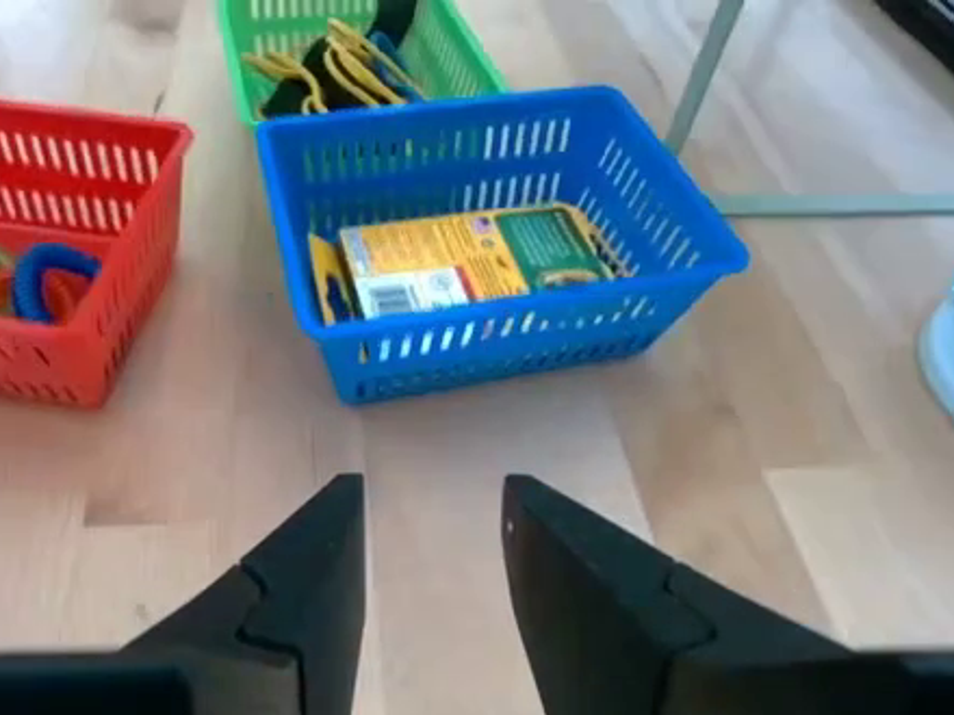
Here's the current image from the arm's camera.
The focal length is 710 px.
The fingertips would draw level with the red basket located at (35, 174) after a forward move of 207mm.
Along where the gripper points, the separation between its tips and the green basket located at (462, 74) is 286mm.
The horizontal and vertical correction to target the red basket located at (35, 174) is 152mm to the left and 36mm up.
Measured left/right from the fingertips, the green basket located at (462, 74) sits 31mm to the right.
In the end effector frame, the vertical misalignment between the approach axis and the green basket located at (462, 74) is 79mm up.
